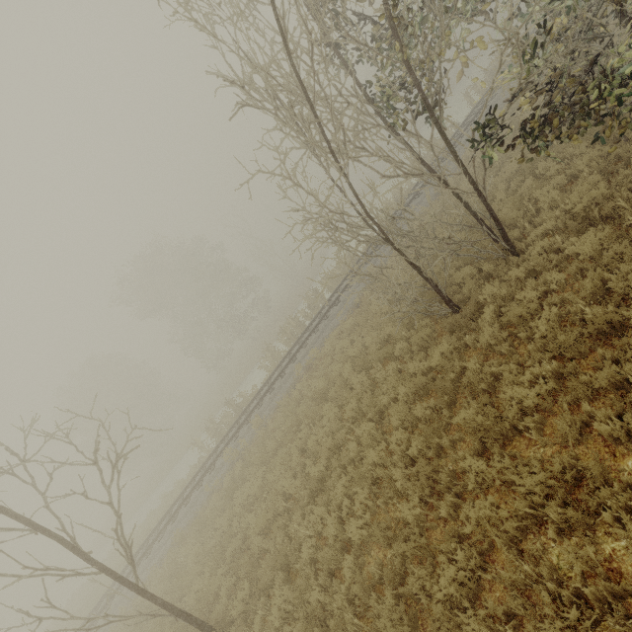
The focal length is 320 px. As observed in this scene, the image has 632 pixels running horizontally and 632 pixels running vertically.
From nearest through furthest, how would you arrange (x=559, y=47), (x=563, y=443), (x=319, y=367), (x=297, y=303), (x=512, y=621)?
(x=512, y=621)
(x=563, y=443)
(x=559, y=47)
(x=319, y=367)
(x=297, y=303)

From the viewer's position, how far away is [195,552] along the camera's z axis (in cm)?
1102

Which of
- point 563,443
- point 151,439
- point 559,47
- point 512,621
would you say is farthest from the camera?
point 151,439

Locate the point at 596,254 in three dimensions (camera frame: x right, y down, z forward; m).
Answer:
(5.19, -1.14, 5.84)

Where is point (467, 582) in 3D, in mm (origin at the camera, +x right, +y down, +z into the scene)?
(1949, 3421, 4062)

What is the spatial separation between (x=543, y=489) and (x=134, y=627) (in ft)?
54.3

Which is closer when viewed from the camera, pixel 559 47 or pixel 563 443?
pixel 563 443

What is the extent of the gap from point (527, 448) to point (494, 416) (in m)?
0.64

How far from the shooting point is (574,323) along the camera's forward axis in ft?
18.5

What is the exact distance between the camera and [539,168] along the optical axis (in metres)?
9.21

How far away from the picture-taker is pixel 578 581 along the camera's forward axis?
3.36 metres

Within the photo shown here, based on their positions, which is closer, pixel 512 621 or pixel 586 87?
pixel 512 621

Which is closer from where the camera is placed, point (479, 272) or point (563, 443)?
point (563, 443)

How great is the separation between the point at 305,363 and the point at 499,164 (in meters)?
12.1

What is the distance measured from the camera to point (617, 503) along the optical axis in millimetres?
3469

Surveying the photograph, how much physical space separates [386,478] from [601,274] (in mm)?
5243

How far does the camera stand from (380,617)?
493cm

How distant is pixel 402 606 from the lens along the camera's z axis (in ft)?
14.8

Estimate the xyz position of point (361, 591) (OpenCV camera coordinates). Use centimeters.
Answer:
(77, 459, 527)

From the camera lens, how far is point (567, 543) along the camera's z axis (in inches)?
139
